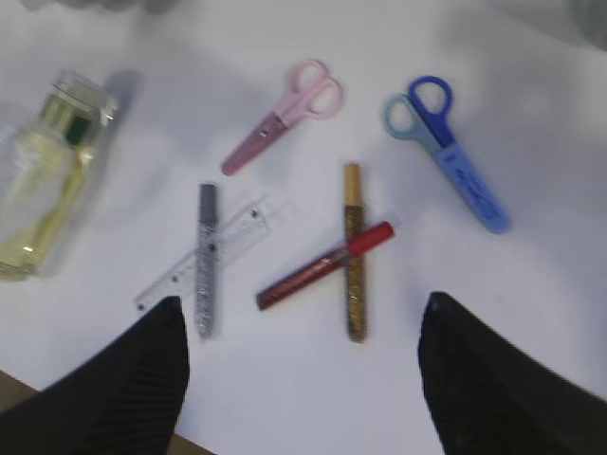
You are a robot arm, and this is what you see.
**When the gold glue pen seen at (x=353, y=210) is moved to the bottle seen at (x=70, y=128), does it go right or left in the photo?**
left

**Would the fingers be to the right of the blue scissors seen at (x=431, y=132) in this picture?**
No

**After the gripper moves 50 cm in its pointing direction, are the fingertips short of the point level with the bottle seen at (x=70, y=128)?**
No

